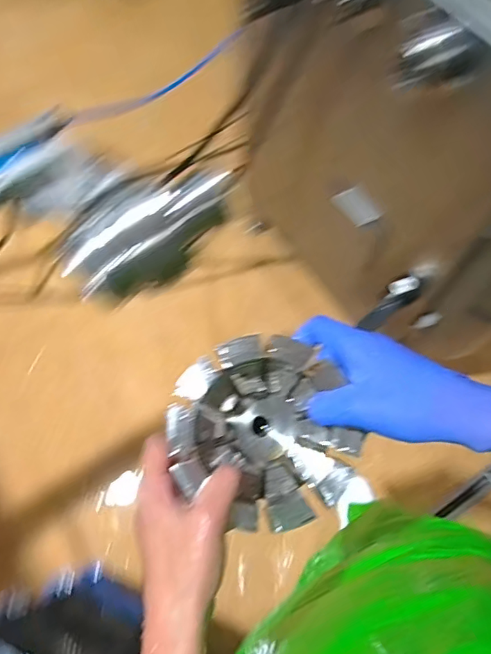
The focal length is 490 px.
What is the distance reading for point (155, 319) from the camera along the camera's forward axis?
1622mm

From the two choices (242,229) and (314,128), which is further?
(242,229)

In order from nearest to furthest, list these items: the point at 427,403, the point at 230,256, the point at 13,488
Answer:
the point at 427,403, the point at 13,488, the point at 230,256

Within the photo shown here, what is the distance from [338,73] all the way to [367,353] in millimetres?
1100

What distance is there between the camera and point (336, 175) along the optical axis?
141.9 cm

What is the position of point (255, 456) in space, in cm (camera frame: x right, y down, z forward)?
(0.8, 9.9, 37.5)

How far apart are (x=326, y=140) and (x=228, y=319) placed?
64.8 cm

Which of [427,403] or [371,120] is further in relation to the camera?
[371,120]

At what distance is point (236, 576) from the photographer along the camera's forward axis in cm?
133.2

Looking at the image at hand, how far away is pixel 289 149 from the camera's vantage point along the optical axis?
4.679 feet

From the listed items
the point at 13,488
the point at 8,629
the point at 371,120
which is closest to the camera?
the point at 8,629

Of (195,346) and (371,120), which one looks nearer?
(371,120)

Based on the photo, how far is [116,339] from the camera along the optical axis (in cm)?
160.1

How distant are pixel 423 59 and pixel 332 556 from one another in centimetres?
89.6

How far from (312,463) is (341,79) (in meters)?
1.149

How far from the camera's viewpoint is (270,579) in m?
1.318

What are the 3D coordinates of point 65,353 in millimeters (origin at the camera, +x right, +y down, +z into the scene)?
(-572, 86, 1561)

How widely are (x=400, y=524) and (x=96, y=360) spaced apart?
1134 millimetres

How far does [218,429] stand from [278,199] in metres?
1.277

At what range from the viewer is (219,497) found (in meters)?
0.315

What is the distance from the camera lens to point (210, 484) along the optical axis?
32.1 centimetres

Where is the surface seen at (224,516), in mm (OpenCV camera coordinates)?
(-13, 120, 311)

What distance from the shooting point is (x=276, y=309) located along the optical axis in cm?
169.9
